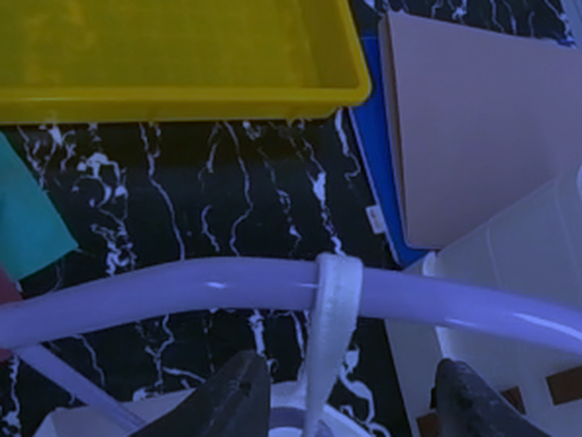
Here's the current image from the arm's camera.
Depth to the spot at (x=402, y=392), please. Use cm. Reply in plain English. I'd say 64.2 cm.
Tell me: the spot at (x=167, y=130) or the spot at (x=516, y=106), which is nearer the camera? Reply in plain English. Going with the spot at (x=167, y=130).
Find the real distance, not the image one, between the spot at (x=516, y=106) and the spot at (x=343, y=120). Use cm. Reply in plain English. Just about 19.1 cm.
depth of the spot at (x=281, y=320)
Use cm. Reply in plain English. The spot at (x=281, y=320) sits about 62.9 cm away.
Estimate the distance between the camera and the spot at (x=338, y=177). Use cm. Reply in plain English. 70.3 cm.
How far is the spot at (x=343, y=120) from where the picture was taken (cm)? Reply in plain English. Estimated at 72.9 cm.
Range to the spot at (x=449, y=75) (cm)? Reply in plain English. It's 76.1 cm away.
